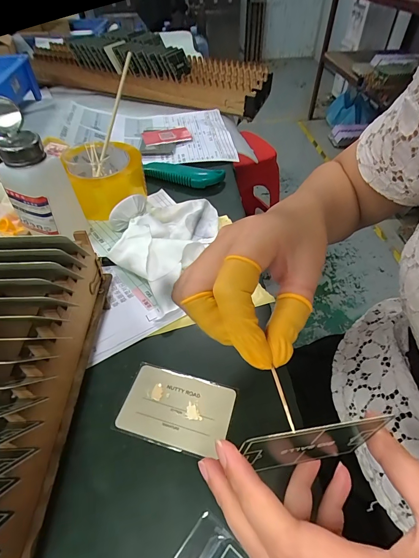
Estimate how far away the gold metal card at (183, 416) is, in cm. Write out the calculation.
Edge pixels: (126, 397), (228, 429)
True size ≈ 8.5 cm
Size in pixels = sqrt((228 - 126)^2 + (429 - 397)^2) = 107 px
Focal length ≈ 310 px
Depth = focal length * true size / size in pixels = 310 * 8.5 / 107 = 24.6 cm
